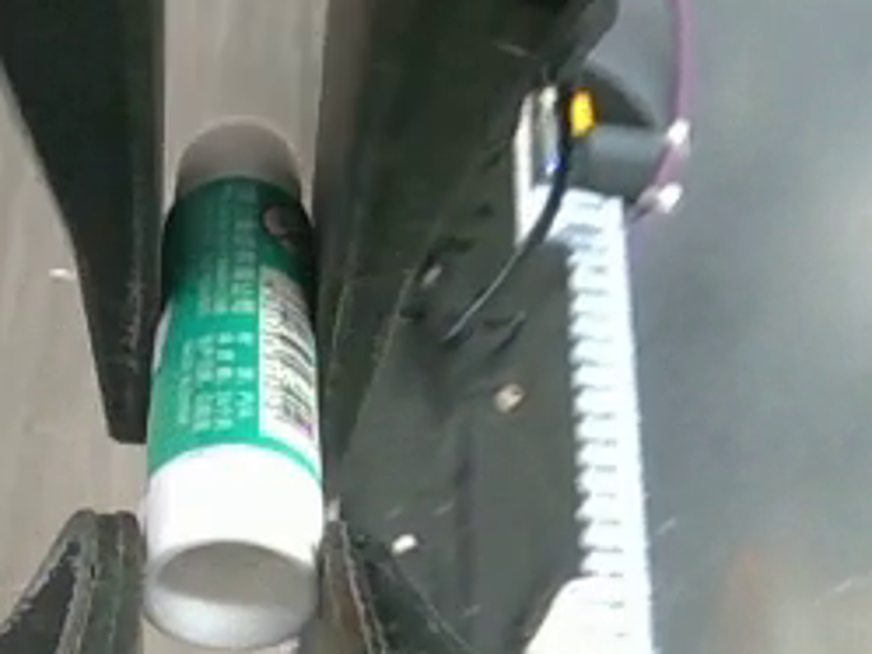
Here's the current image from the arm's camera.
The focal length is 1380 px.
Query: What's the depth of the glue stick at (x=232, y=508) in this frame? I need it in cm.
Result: Approximately 13.2 centimeters.
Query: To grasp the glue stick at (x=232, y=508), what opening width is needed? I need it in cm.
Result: 1.7 centimeters, roughly.
